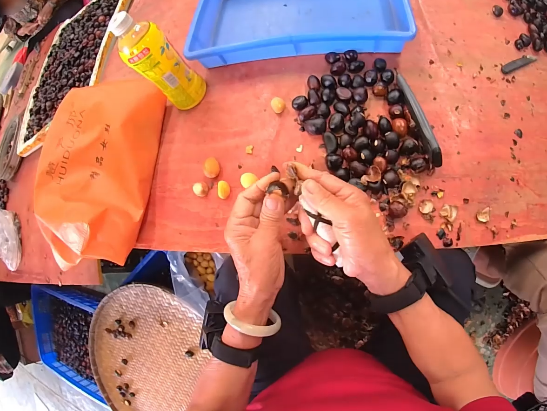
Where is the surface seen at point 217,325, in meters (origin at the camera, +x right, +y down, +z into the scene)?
(-0.072, 0.148, 0.329)

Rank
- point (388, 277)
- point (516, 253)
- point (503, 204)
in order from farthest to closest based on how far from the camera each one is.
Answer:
1. point (516, 253)
2. point (503, 204)
3. point (388, 277)

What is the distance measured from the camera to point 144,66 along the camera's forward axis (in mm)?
326

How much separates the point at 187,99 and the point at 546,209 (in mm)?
595

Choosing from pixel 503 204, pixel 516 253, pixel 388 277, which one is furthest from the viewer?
pixel 516 253

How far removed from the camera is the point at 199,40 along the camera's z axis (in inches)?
16.84

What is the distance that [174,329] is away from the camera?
685 mm

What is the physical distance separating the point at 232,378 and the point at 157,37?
17.01 inches

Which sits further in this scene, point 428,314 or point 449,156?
point 449,156

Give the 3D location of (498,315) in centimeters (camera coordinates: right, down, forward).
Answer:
(63.2, 32.5, 58.7)

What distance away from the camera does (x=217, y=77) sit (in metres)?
0.455

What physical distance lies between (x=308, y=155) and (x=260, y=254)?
0.170 metres

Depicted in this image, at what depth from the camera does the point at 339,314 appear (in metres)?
0.700

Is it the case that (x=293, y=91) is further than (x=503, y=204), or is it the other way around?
(x=293, y=91)

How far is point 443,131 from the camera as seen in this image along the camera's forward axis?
34.5 cm

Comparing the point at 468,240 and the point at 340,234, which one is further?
the point at 468,240

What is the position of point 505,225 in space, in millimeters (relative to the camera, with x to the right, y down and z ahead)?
(321, 30, 301)

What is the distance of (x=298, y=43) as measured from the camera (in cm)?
39.4

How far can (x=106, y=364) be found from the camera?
69.7 cm

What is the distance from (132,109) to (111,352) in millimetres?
728

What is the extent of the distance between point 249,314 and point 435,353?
21.7 cm

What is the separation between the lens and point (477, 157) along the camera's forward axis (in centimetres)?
32.7

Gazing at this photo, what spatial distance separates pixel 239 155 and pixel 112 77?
16.45 inches
